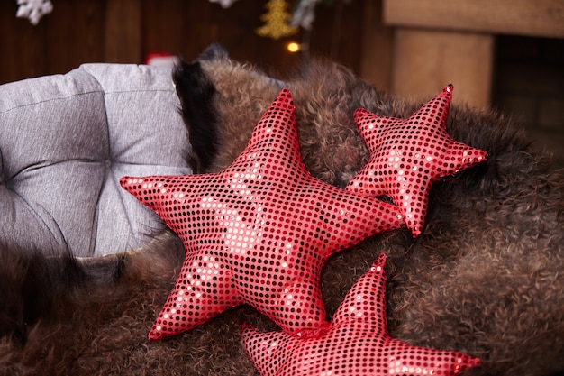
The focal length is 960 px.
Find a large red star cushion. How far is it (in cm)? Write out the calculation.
Position in the image: (259, 230)
Endpoints: (150, 330), (372, 197)
Span in pixels = sqrt((372 - 150)^2 + (330 - 197)^2) = 259 px
Physical span ≈ 37.0 cm
Distance from the camera = focal length * physical span / span in pixels = 960 * 37.0 / 259 = 137.1 cm
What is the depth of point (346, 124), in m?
1.495
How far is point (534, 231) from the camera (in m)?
1.383
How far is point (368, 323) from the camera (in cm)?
131.9
